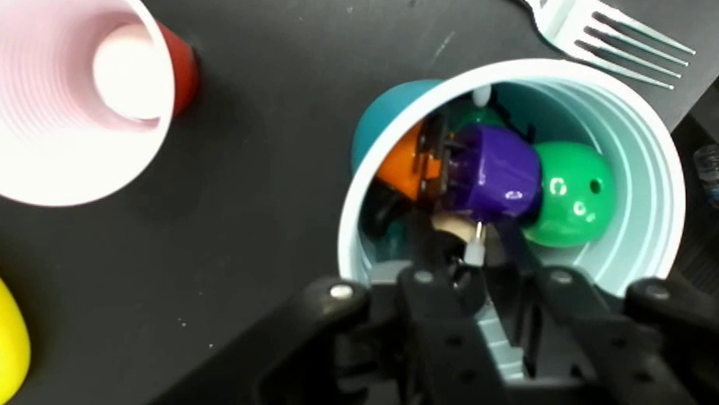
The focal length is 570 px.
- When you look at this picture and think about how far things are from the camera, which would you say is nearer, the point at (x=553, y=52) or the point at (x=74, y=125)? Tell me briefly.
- The point at (x=74, y=125) is closer to the camera.
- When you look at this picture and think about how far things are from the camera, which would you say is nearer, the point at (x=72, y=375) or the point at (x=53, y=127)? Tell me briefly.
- The point at (x=53, y=127) is closer to the camera.
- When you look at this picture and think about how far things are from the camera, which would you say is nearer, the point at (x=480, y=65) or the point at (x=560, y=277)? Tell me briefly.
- The point at (x=560, y=277) is closer to the camera.
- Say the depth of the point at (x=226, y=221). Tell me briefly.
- That's 0.283 meters.
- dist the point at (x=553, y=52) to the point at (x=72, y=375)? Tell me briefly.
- The distance is about 0.291 meters.
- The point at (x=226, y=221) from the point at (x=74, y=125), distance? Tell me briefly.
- It comes to 0.084 meters.
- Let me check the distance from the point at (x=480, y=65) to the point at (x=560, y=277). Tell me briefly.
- Roughly 0.161 meters in a straight line.
